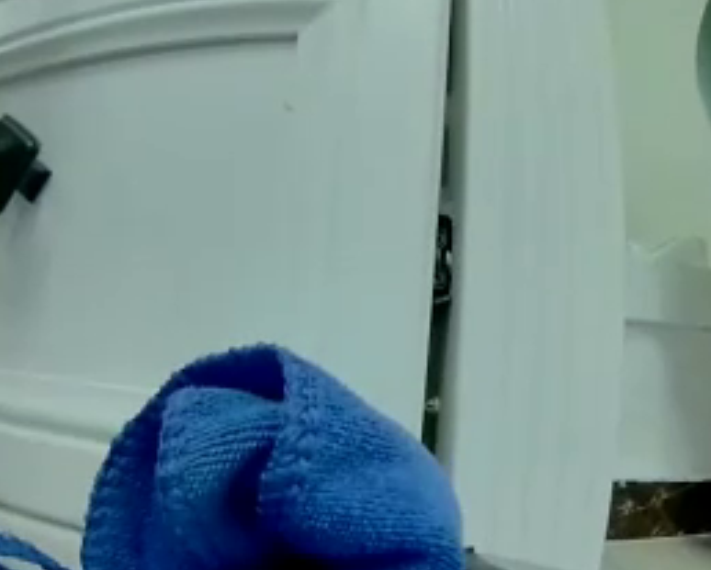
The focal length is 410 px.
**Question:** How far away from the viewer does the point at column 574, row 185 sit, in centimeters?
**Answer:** Depth: 11.4 cm.

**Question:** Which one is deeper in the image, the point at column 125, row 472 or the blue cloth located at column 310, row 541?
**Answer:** The more distant is the point at column 125, row 472.

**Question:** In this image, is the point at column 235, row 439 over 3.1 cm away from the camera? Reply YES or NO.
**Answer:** YES

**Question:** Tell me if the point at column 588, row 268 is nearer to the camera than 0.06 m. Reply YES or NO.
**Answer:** NO

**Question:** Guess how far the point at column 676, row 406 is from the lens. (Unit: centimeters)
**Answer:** 52.6 cm or so.

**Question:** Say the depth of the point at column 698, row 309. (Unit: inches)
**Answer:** Approximately 21.4 in.

